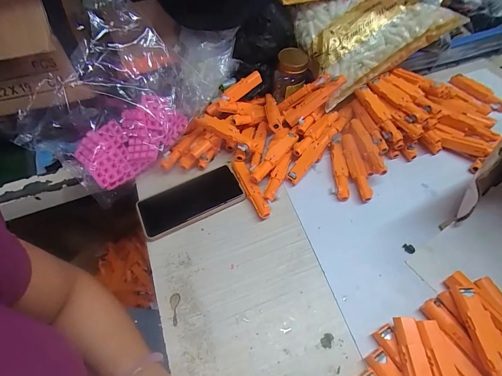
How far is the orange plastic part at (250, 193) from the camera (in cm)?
43.5
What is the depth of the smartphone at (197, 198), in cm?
43.1
